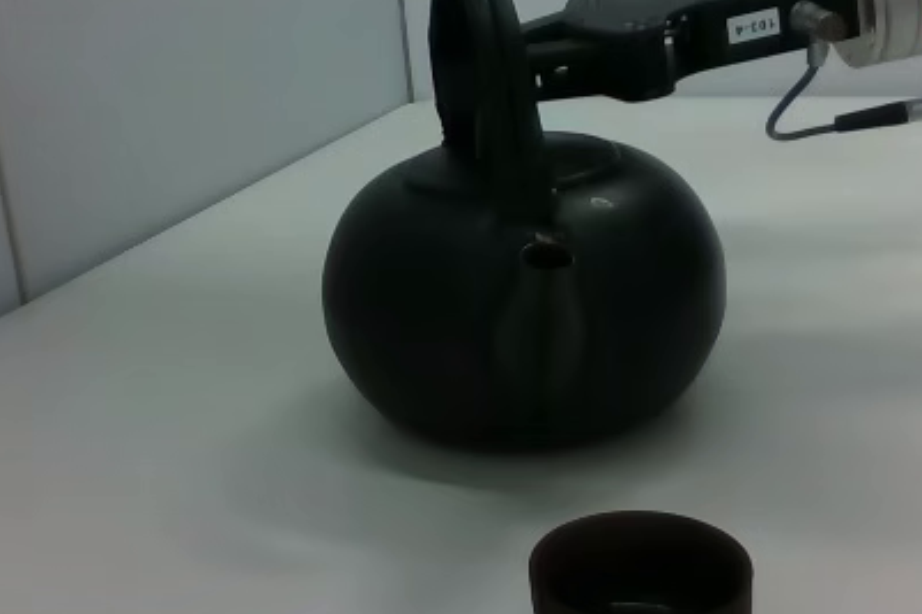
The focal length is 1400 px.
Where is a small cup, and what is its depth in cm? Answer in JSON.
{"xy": [640, 594], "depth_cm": 35.1}
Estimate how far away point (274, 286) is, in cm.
64.6
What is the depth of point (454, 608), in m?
0.374
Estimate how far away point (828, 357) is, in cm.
49.5
